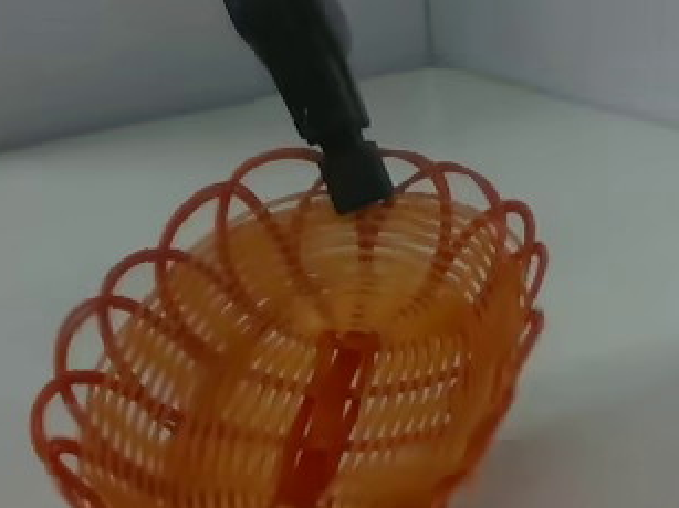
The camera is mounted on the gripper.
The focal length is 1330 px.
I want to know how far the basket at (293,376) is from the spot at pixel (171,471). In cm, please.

5.2

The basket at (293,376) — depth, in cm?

40.4

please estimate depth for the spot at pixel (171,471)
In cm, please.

37.1

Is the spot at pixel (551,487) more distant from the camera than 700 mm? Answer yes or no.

No

